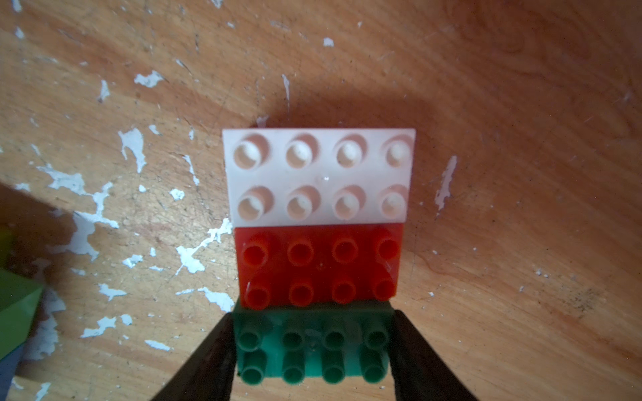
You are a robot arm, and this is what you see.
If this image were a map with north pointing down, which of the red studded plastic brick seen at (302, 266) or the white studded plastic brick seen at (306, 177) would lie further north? the red studded plastic brick
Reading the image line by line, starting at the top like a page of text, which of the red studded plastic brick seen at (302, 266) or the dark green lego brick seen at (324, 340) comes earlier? the red studded plastic brick
